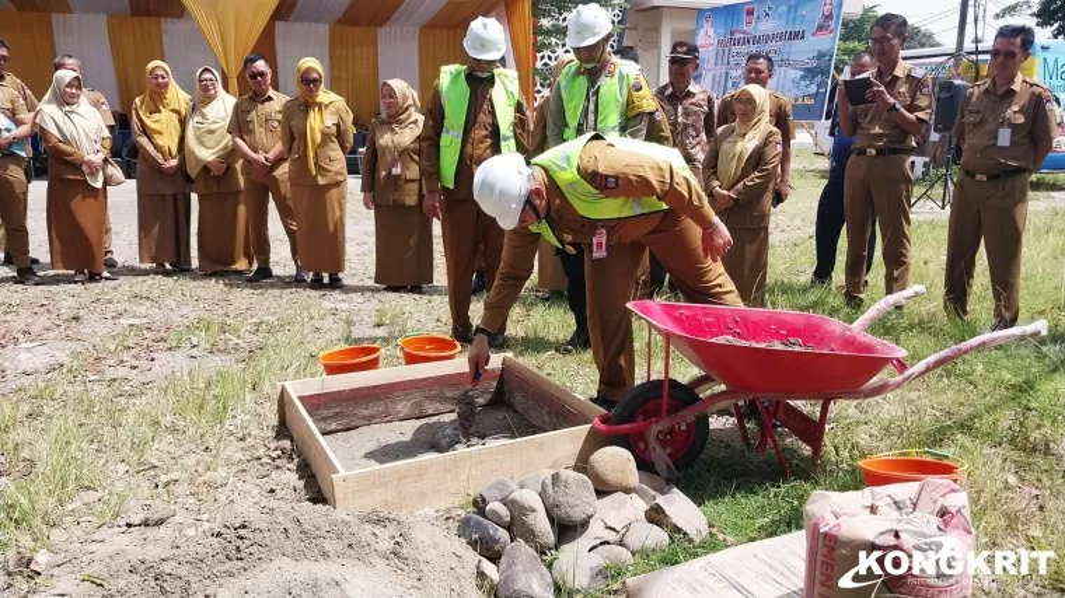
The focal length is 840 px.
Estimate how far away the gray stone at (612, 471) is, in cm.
295.9
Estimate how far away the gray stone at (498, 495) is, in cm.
288.3
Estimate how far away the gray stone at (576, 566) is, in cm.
258.9
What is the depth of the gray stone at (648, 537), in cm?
273.8
